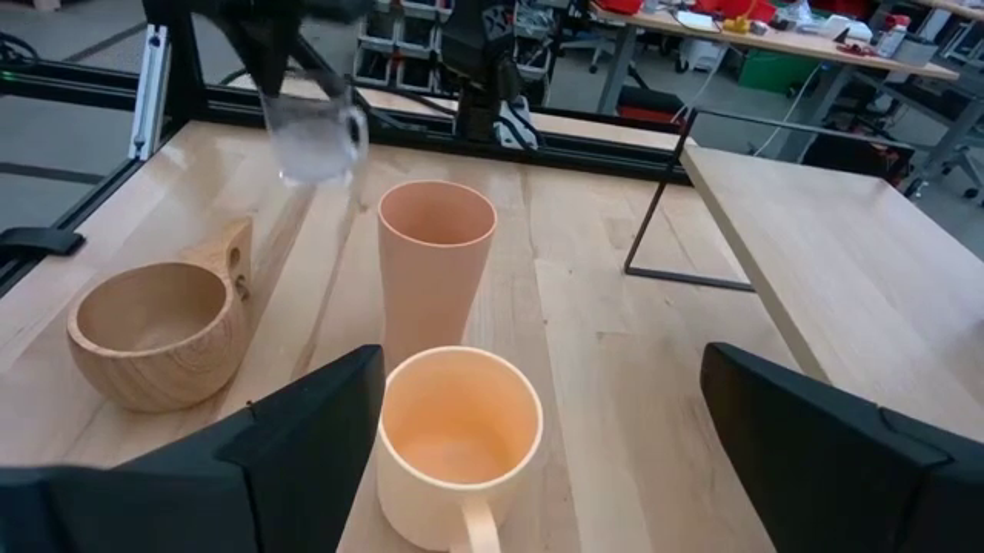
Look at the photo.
Input: Suppose the image is mirrored across its vertical midline. Is the handle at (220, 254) then right or left of centre?
Output: Right.
Input: To have a horizontal scan of the image reach the handle before the mug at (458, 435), should it begin at the right or left edge?
Output: Left.
Input: If a tool sweeps the wooden cup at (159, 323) rightward in the camera image, does the wooden cup get closer to the mug?
Output: Yes.
Input: If you crop this photo a little at a time from the bottom edge, which of the wooden cup or the mug gets cut off first?
Output: The mug.
Input: If a vertical line through the gripper splits the frame and I delete the piece holding the wooden cup, is it the left or right piece that gets deleted?
Output: Left.
